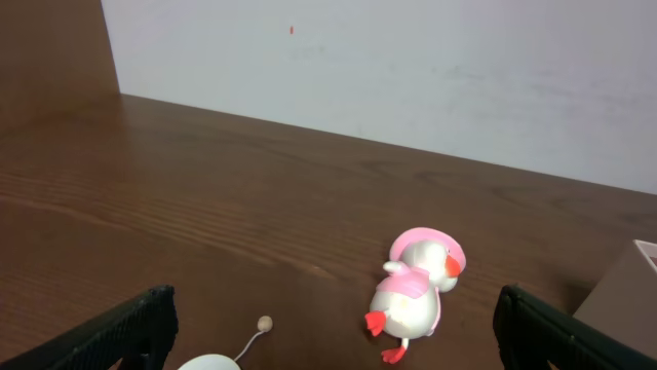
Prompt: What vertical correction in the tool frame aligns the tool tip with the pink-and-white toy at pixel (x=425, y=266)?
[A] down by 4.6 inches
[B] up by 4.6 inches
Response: [A] down by 4.6 inches

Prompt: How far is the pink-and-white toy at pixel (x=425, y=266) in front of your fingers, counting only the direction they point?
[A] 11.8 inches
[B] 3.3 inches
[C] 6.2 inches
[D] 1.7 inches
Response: [C] 6.2 inches

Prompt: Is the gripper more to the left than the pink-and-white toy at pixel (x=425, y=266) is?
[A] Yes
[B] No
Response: [A] Yes

